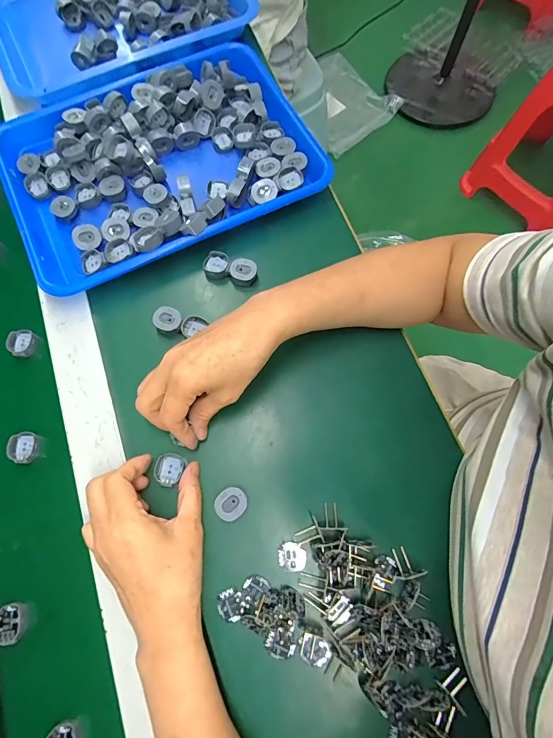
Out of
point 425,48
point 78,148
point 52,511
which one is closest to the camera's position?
point 52,511

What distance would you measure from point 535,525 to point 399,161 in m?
1.37

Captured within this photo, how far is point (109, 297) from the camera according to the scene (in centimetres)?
39.8

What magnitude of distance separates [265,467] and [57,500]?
0.21 m

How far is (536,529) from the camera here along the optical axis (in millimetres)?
280

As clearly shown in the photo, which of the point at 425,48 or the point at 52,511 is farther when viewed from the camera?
the point at 425,48

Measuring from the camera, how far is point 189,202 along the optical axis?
0.41 m

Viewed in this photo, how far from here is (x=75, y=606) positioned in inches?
13.58

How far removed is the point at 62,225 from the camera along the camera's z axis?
16.51 inches

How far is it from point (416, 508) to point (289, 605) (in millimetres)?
136

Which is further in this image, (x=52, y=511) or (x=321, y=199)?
(x=321, y=199)

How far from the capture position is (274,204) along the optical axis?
0.41m

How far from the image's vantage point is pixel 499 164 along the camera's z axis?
119.5cm

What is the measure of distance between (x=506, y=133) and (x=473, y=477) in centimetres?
116.5

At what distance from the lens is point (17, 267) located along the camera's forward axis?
42.9 centimetres

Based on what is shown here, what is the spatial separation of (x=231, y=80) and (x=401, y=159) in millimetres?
1082

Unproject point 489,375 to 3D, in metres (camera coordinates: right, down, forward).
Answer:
(0.294, 0.009, 0.557)

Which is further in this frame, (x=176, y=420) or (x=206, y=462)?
(x=206, y=462)

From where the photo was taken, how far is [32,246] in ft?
1.28

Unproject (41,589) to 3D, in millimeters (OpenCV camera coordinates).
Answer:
(-216, 203, 344)

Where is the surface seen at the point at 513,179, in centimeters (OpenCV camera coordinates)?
(70.4, -56.5, 120.7)

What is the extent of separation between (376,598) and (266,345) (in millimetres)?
230

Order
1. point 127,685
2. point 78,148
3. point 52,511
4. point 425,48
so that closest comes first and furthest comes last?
point 127,685 → point 52,511 → point 78,148 → point 425,48
